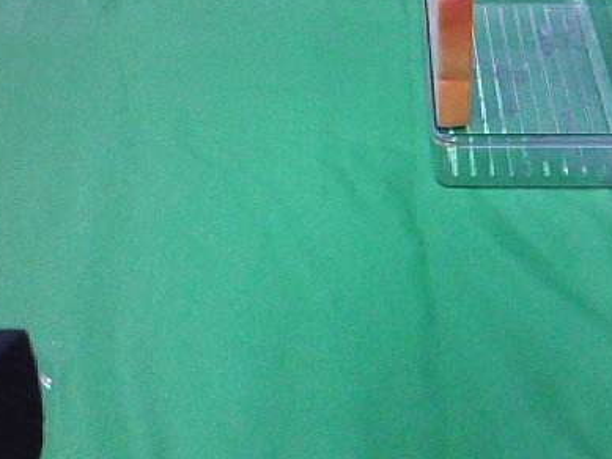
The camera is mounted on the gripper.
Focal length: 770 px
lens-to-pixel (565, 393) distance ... 37.7cm
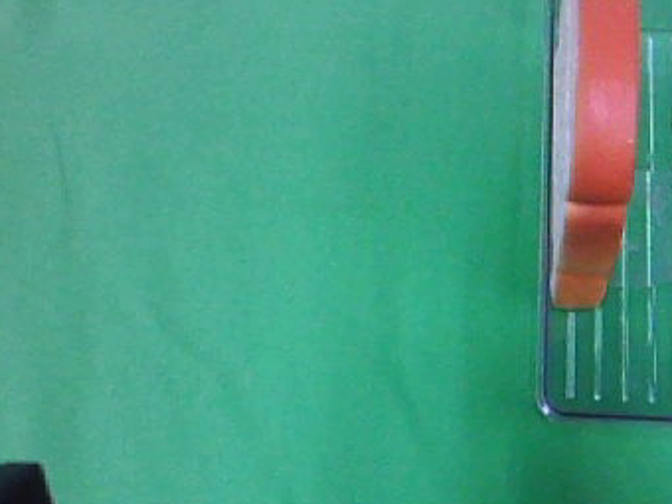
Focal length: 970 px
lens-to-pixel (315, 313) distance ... 40.6cm
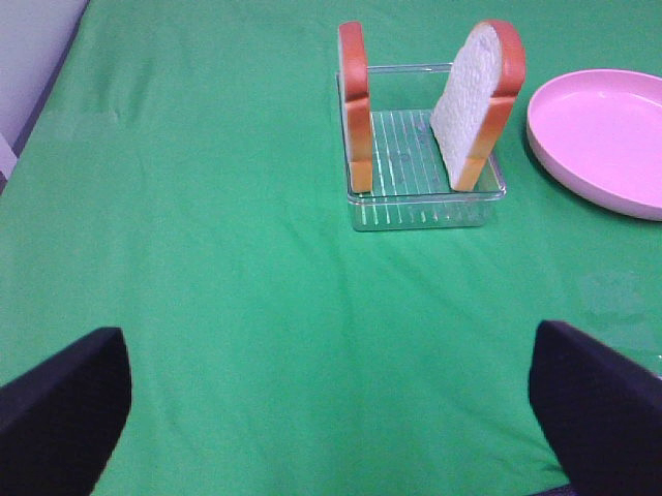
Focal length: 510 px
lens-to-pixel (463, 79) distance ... 46.9cm
